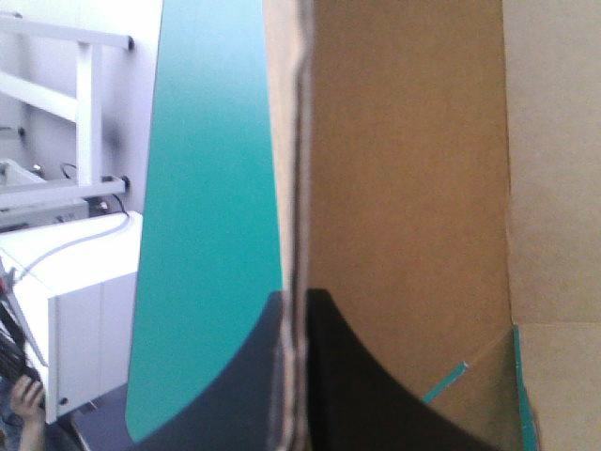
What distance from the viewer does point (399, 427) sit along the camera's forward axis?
6.3 cm

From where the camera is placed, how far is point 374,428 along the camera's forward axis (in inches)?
2.45

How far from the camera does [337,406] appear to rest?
6.9 centimetres

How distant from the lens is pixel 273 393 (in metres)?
0.073

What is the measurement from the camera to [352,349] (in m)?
0.087

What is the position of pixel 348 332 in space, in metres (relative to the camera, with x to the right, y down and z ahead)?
(0.010, 0.026, 0.094)

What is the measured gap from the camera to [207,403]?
0.070 m

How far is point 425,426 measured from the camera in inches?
2.48

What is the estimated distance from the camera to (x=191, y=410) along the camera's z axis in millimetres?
68

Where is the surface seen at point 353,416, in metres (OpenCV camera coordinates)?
(0.008, 0.030, 0.066)

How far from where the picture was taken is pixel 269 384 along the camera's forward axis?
0.247 feet
